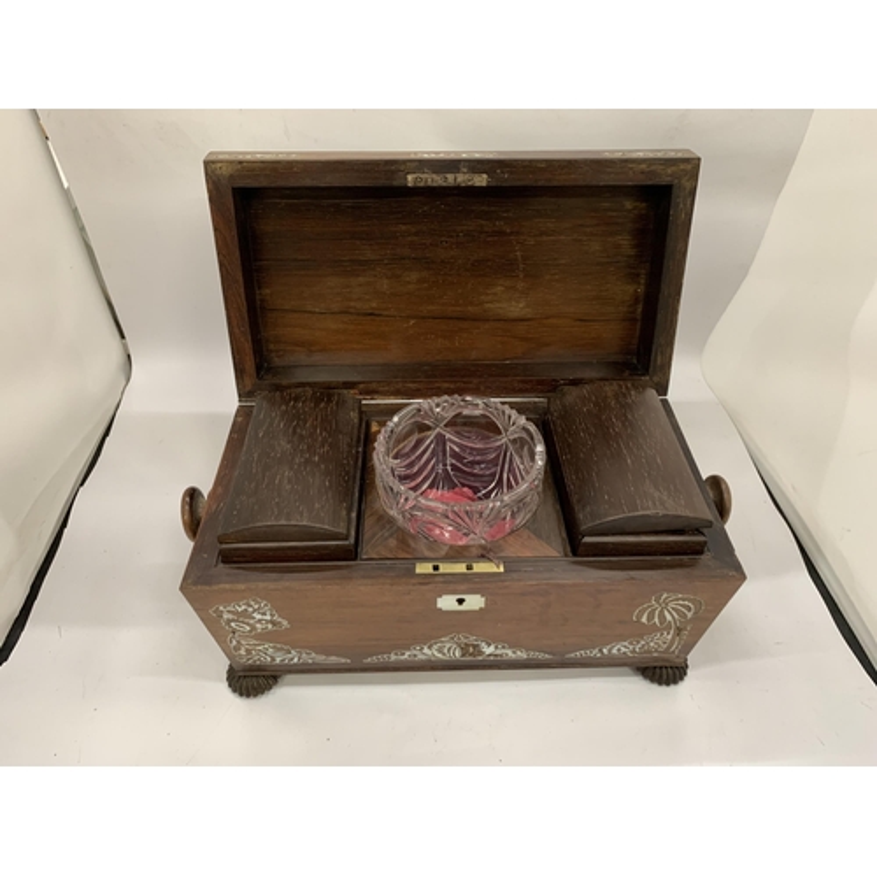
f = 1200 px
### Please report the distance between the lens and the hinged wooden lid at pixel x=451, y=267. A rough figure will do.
822 mm

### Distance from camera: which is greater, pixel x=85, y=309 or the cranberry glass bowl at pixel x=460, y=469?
pixel x=85, y=309

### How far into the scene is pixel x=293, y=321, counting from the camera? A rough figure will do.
835 mm

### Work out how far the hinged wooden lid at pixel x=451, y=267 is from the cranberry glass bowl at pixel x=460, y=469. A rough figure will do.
138 mm

